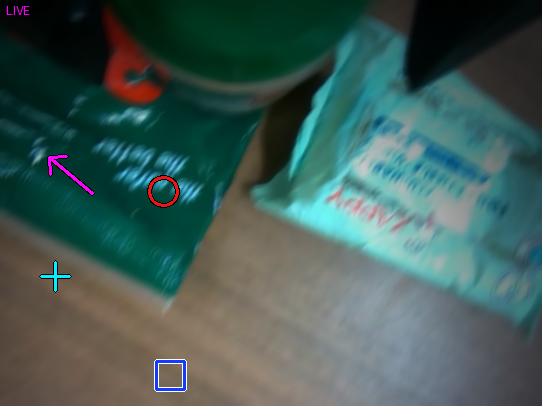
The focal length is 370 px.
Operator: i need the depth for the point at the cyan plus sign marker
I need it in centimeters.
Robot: 15.0
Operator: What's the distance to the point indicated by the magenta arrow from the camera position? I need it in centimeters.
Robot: 14.3
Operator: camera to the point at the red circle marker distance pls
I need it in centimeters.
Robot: 14.7
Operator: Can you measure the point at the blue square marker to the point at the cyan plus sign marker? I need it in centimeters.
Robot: 6.5
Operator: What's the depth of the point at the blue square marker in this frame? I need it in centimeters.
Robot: 15.6
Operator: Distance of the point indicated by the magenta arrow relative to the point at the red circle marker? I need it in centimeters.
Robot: 4.7
